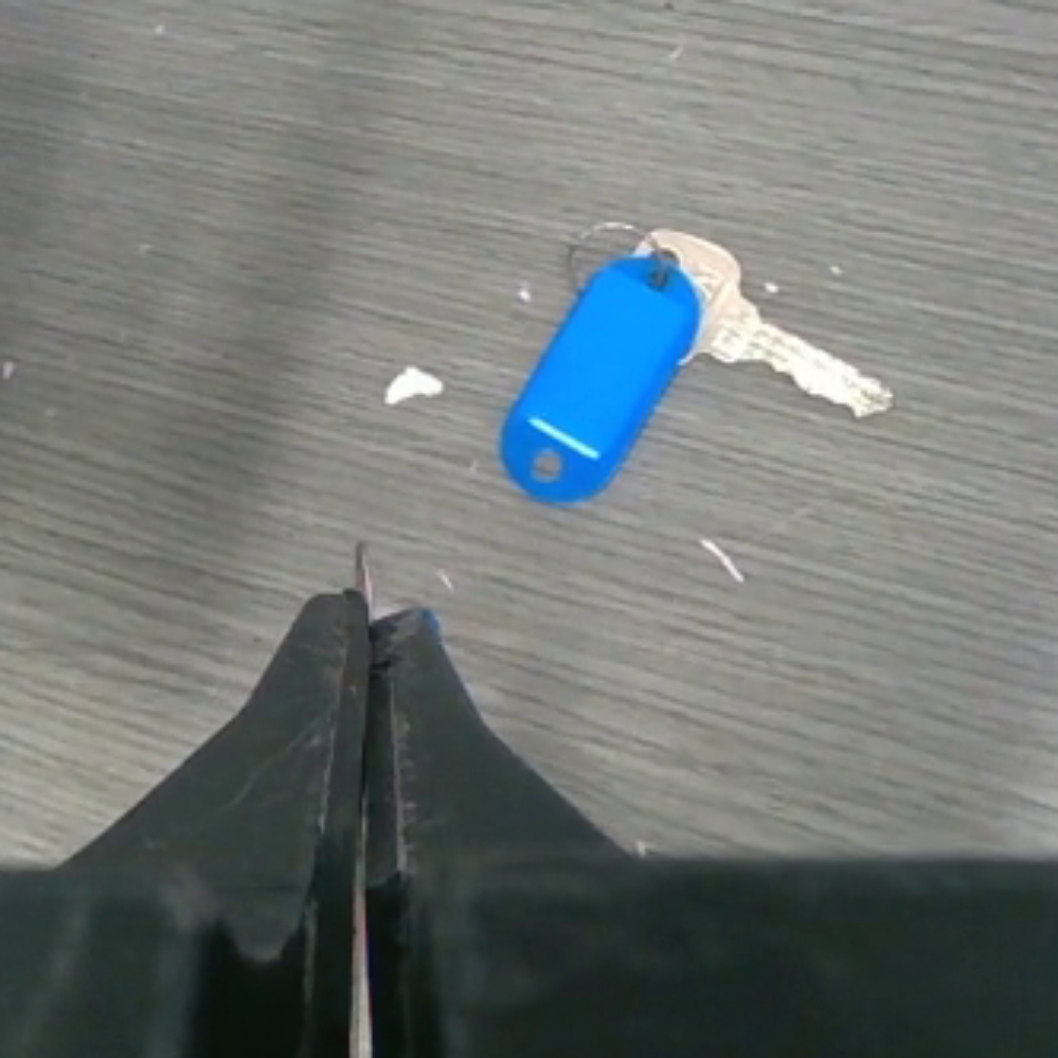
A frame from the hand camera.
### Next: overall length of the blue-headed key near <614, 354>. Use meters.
0.049

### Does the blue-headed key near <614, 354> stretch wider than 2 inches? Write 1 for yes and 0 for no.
0

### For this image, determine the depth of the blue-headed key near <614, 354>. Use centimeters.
24.6

